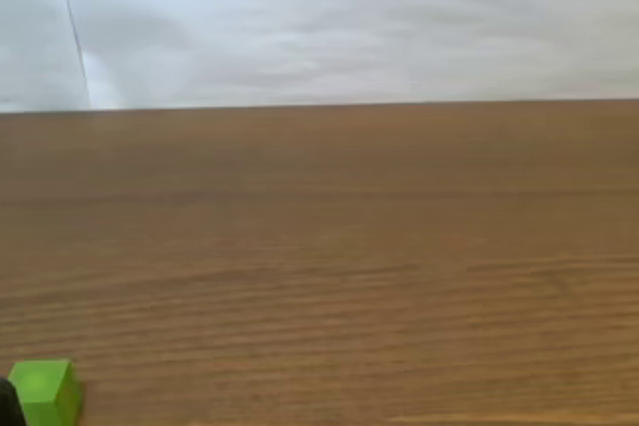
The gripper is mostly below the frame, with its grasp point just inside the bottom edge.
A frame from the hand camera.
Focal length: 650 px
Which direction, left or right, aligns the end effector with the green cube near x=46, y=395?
left
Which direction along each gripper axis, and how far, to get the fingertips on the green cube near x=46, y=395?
left: 136 mm / down: 138 mm / forward: 146 mm
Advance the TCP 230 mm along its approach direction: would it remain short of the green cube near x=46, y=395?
no
